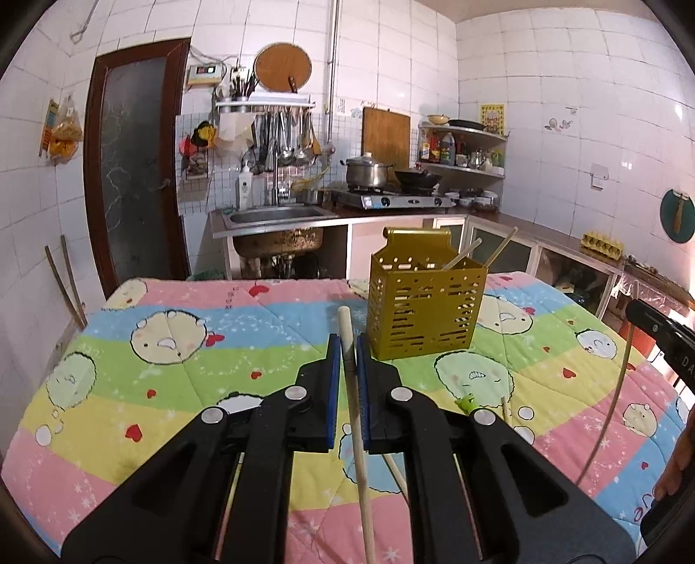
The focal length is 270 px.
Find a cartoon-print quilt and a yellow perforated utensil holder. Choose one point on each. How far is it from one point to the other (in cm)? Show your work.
Cartoon-print quilt: at (170, 349), depth: about 32.6 cm
Yellow perforated utensil holder: at (423, 308), depth: about 33.7 cm
Gap across the image: about 36.9 cm
Depth gap = 33.7 - 32.6 = 1.1 cm
Total distance = sqrt(gap across the image^2 + depth gap^2) = sqrt(36.9^2 + 1.1^2) = 36.9 cm
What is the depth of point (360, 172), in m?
1.412
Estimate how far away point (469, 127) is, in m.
1.714
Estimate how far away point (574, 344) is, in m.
0.343
